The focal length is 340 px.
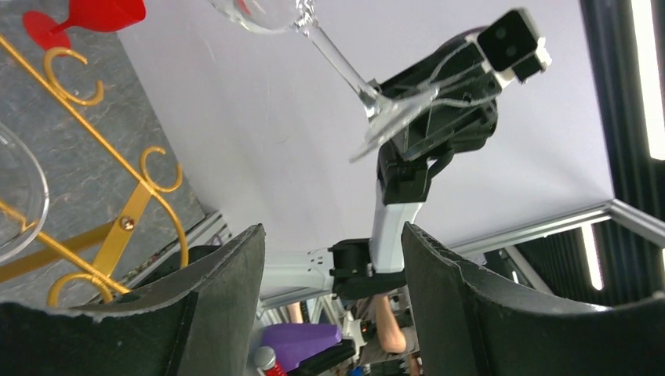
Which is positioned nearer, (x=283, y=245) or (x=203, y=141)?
(x=203, y=141)

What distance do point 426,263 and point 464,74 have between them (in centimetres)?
22.0

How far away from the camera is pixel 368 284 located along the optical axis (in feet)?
1.87

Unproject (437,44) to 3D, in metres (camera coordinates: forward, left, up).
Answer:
(0.736, -0.216, 0.317)

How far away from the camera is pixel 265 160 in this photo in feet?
2.78

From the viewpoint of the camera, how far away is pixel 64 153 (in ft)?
1.76

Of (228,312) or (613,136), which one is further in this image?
(613,136)

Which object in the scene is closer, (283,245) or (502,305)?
(502,305)

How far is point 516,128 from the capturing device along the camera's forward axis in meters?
0.76

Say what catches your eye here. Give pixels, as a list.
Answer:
- held glass (337, 59)

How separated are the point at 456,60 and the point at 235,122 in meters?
0.65

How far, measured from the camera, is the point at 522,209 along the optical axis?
81.4cm

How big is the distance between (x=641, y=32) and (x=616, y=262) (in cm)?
194.2

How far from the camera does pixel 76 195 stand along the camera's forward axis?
0.53 m

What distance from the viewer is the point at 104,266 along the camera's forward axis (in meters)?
0.18

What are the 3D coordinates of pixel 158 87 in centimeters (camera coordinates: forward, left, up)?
(81.0, 43.1, 24.6)

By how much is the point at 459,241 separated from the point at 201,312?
0.86 m

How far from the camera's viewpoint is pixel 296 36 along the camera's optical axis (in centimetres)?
75.7
